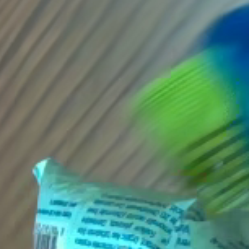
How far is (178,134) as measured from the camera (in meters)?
0.191

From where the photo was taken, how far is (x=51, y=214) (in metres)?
0.142

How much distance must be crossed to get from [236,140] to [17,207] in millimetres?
147

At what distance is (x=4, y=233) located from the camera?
298 millimetres

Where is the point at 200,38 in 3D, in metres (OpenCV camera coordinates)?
(0.034, -0.039, 0.240)

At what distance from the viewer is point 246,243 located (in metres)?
0.093

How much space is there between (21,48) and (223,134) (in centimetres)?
12.9

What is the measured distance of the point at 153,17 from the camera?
24.8 cm

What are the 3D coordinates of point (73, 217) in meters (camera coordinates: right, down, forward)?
(-0.012, 0.023, 0.135)

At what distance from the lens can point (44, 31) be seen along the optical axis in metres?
0.271

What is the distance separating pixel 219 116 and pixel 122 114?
0.277 ft

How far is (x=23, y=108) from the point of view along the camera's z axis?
0.282 m

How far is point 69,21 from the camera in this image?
266 mm

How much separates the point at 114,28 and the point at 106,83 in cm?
2.6

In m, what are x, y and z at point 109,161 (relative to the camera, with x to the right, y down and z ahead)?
(-0.006, 0.018, 0.266)

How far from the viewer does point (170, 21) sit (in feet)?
0.802

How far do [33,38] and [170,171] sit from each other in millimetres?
91
